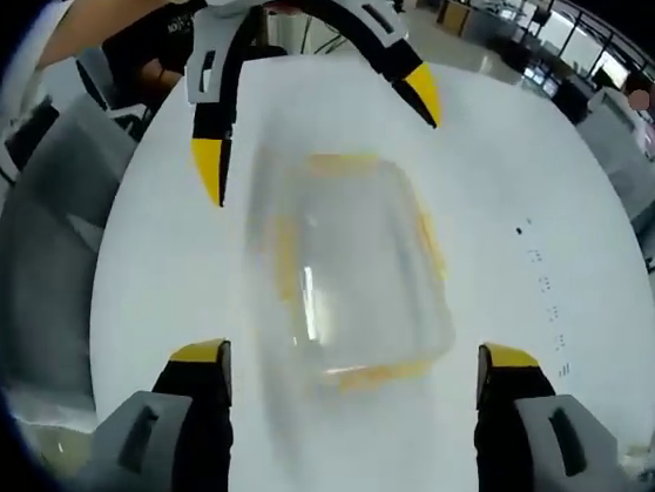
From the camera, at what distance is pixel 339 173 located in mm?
295

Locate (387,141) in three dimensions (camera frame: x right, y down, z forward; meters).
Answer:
(0.084, -0.149, 0.324)

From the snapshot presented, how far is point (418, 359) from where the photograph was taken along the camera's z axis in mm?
207

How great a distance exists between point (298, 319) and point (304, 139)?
0.236 meters

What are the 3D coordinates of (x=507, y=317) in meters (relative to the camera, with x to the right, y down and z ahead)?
(0.202, 0.085, 0.220)

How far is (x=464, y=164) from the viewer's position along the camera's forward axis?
0.313m

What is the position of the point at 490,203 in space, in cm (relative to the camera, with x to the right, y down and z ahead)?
(22.1, -5.7, 28.5)

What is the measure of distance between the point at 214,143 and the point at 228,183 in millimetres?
171

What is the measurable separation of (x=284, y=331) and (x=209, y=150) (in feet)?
0.538

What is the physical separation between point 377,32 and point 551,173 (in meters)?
0.474

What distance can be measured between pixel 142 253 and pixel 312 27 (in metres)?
2.048

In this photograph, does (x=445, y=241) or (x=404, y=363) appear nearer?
(x=404, y=363)

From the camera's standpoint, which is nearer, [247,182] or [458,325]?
[458,325]

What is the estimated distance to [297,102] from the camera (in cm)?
36.0

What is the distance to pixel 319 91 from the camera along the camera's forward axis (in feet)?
1.240

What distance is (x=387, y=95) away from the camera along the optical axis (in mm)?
380

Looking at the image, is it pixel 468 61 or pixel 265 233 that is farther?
pixel 468 61

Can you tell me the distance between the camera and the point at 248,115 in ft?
1.133

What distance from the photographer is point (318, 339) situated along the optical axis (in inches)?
8.49

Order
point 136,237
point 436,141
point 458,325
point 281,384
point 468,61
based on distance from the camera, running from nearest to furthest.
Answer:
point 281,384 → point 458,325 → point 136,237 → point 436,141 → point 468,61

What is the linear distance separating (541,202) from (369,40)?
1.255 feet

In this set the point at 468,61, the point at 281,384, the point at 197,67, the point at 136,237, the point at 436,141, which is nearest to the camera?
the point at 197,67

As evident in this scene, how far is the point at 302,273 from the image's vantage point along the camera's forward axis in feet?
0.794
